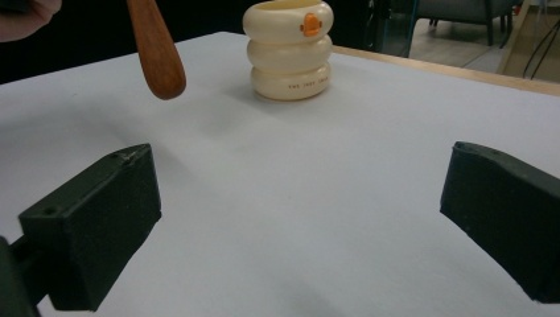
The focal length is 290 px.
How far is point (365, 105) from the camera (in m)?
0.32
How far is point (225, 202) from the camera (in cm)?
21.2
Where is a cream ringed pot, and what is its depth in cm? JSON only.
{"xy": [288, 50], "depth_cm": 30.7}
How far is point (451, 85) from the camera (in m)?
0.35
